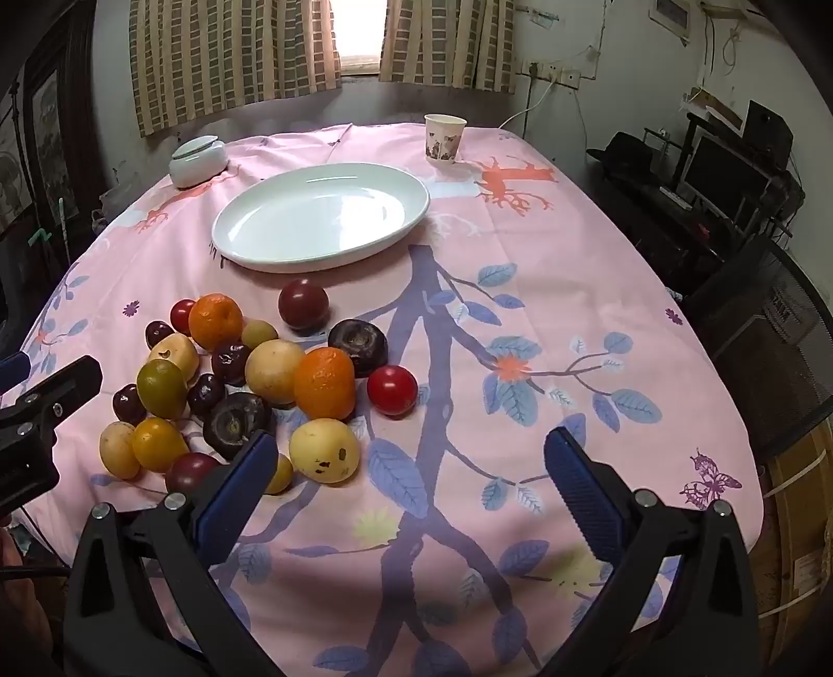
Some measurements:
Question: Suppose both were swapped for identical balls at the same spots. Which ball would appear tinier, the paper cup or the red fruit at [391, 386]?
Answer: the paper cup

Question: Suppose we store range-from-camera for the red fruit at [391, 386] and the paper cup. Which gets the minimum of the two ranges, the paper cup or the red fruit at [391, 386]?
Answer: the red fruit

